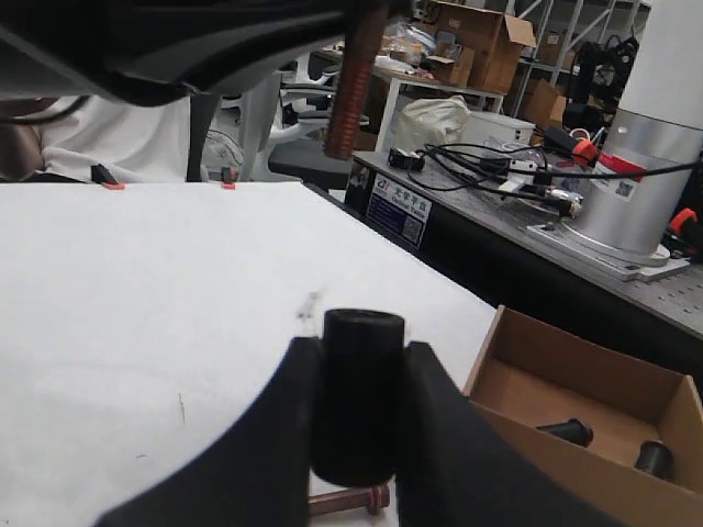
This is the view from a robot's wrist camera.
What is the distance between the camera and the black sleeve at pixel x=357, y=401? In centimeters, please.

10.9 cm

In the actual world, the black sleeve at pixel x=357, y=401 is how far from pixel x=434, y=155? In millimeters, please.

781 mm

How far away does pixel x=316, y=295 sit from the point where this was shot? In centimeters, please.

50.6 cm

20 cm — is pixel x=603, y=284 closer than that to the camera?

no

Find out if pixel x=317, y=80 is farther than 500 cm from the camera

no

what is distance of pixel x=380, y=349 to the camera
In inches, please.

4.4 in

